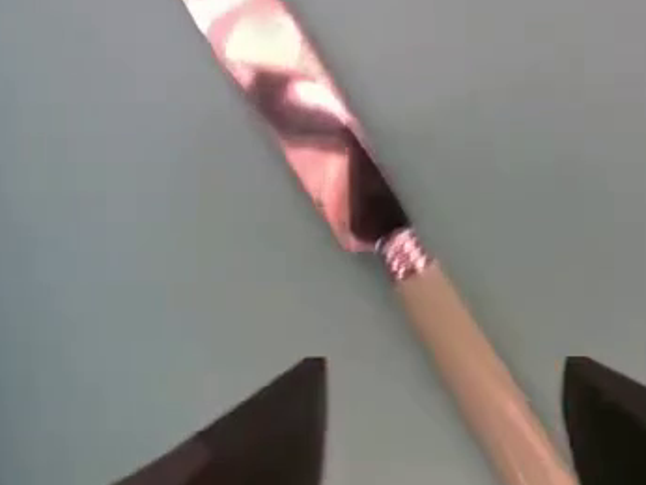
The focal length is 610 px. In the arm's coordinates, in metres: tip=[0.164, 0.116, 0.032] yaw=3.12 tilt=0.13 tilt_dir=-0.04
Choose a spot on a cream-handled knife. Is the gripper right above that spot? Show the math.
Cream-handled knife: pixel (389, 262)
Spot straight below the gripper: (468, 295)
Error right in the picture ≈ -0.019 m
Error up in the picture ≈ 0.010 m
Picture right, in the arm's axes = (cos(yaw), sin(yaw)) = (cos(3.12), sin(3.12)) = (-1.000, 0.022)
Picture up, in the arm's axes = (-sin(yaw), cos(yaw)) = (-0.022, -1.000)
Move = error right × picture right + error up × picture up = -0.019 × (-1.000, 0.022) + 0.010 × (-0.022, -1.000) = (0.019, -0.010) m
Goal = tip + move = (0.164, 0.116) + (0.019, -0.010) = (0.183, 0.106) m
Distance to move = √(0.019² + (-0.010)²) = 0.021 m
Lined up (within 0.02 m)? 0.021 ≥ 0.02, so no
